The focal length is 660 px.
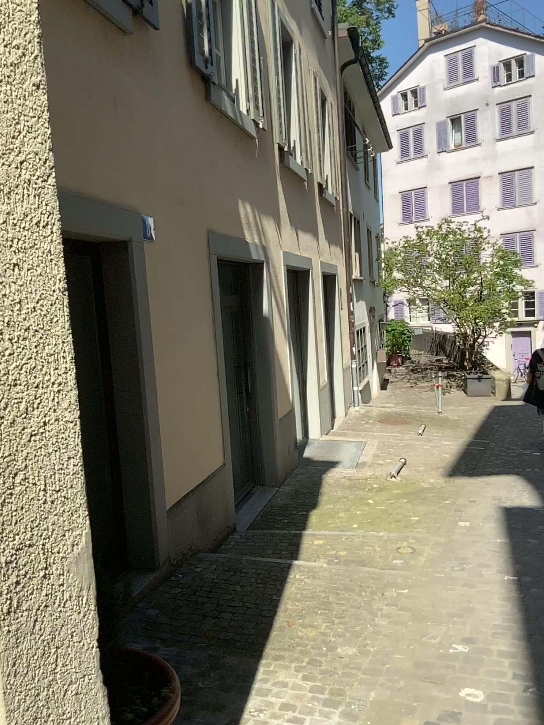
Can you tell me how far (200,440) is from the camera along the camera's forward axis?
5.00 metres

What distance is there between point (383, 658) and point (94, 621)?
217 centimetres

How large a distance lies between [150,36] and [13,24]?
3574mm

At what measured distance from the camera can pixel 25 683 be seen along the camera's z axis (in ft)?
3.89

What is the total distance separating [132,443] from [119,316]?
30.8 inches

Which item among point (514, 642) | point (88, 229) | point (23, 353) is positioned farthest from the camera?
point (88, 229)

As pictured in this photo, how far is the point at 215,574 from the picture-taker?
4.36 meters

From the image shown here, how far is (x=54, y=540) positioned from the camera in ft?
4.10

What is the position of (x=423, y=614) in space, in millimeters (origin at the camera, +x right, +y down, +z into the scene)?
(842, 1398, 3672)

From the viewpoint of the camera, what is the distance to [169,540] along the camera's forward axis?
429cm

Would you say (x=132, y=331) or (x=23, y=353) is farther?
(x=132, y=331)

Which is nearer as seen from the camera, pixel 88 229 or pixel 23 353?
pixel 23 353

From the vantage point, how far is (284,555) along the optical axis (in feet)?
15.6

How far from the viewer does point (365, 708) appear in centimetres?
270

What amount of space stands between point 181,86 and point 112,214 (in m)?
1.75

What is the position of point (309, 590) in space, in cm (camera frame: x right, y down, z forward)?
(23, 140, 407)

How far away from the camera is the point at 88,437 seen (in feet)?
13.3

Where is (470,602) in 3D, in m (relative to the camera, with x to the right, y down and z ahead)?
(1.15, 1.39, 3.83)

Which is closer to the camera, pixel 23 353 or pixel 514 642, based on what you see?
pixel 23 353

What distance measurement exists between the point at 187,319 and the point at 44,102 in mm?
3651

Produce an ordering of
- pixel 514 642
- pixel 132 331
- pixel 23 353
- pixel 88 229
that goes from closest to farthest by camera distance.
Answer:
pixel 23 353 → pixel 514 642 → pixel 88 229 → pixel 132 331

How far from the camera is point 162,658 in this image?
3.17 meters

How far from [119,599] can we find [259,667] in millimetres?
1113
